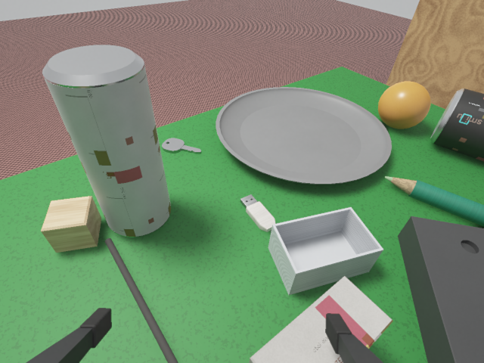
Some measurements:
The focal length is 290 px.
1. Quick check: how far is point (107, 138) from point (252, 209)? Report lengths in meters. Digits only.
0.13
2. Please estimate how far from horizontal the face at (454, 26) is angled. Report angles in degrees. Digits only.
90
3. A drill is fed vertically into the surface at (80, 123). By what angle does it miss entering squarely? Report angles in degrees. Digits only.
90
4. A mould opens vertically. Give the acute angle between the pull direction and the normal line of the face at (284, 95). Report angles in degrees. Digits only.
26
